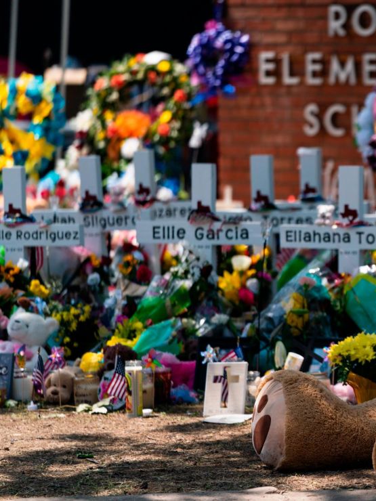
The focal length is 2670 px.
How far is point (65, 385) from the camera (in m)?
14.812
